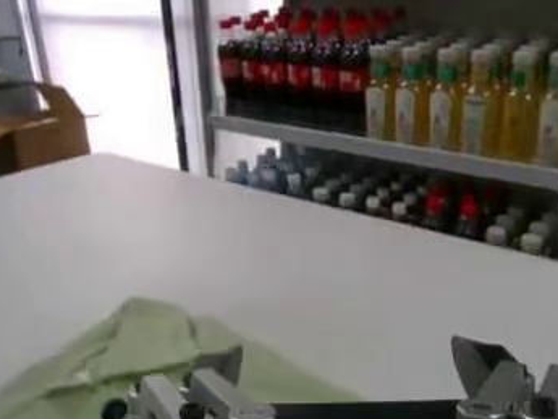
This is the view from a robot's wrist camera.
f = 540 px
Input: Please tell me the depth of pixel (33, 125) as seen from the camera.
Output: Looks like 2.68 m.
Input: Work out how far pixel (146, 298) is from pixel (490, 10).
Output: It comes to 1.10 m.
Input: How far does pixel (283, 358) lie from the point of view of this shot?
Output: Close to 0.38 m.
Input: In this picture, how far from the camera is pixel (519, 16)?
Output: 1.18 m.
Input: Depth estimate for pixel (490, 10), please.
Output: Close to 1.21 m.
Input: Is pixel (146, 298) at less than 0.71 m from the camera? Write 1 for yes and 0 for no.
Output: 1
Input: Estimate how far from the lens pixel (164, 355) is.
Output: Estimated at 0.39 m.
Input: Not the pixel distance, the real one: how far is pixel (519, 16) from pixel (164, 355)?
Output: Looks like 1.14 m.
